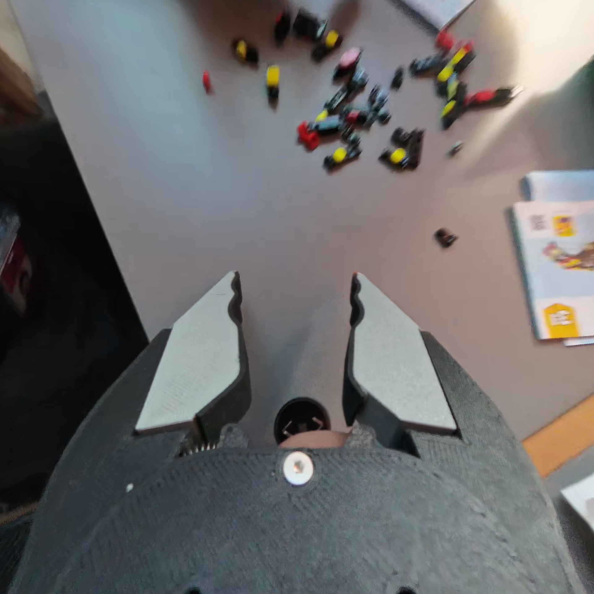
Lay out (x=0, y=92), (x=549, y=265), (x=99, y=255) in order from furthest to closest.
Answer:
(x=0, y=92) → (x=99, y=255) → (x=549, y=265)

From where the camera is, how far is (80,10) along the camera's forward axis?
7.38 inches

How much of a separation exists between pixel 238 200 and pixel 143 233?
66mm

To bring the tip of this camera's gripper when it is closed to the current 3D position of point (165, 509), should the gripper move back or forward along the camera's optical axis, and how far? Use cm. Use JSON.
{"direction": "back", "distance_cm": 10.9}

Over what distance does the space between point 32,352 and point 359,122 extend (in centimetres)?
37.6

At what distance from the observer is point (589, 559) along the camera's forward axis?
13.0 centimetres

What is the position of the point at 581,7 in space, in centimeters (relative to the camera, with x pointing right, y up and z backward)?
(27.1, 27.6, -23.7)

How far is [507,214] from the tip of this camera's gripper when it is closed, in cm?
17.7

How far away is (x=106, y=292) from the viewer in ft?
0.975

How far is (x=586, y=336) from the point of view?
181 mm

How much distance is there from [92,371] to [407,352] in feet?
1.061

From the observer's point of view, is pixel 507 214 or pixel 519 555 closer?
pixel 519 555

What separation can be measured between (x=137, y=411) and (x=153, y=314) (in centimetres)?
10.8

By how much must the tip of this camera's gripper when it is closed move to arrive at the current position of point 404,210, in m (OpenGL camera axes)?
(0.081, 0.050, -0.034)

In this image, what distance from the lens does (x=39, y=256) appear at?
285mm

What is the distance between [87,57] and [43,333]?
25.4 centimetres

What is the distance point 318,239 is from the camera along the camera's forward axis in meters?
0.176

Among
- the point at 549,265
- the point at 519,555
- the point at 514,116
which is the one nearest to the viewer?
the point at 519,555

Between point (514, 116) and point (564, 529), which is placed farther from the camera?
point (514, 116)

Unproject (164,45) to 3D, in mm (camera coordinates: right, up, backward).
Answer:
(-101, 191, -190)

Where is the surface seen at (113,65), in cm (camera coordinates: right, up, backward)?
(-13.5, 17.0, -18.3)

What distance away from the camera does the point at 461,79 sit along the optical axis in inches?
8.30

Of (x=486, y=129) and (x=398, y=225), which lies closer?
(x=398, y=225)

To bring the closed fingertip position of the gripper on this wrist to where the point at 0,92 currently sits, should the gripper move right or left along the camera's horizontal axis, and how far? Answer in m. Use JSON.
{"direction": "left", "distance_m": 0.976}

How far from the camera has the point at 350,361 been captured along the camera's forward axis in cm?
7.9

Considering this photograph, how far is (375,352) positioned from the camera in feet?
0.269
